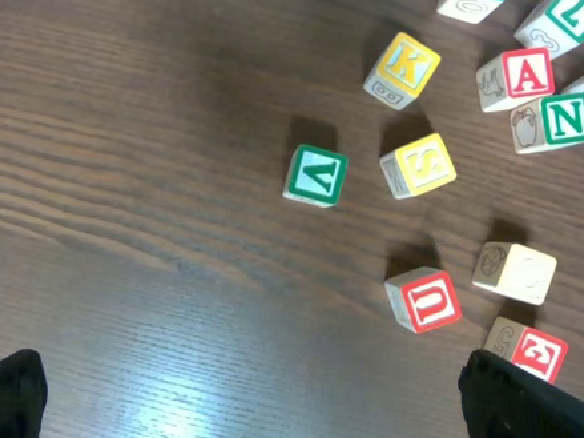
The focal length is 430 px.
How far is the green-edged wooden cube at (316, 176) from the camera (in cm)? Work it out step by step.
Physical size: about 3.3 cm
Endpoints: (289, 169), (343, 183)
Size in the image = sqrt((343 - 289)^2 + (183 - 169)^2) = 56 px
Depth = focal length * physical size / size in the image = 430 * 3.3 / 56 = 25.3 cm
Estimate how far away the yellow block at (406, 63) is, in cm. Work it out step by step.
Physical size: about 3.1 cm
Endpoints: (387, 50), (429, 78)
Size in the image = sqrt((429 - 387)^2 + (78 - 50)^2) = 50 px
Depth = focal length * physical size / size in the image = 430 * 3.1 / 50 = 26.7 cm
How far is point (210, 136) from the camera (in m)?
0.287
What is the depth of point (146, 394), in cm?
28.3
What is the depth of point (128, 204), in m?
0.285
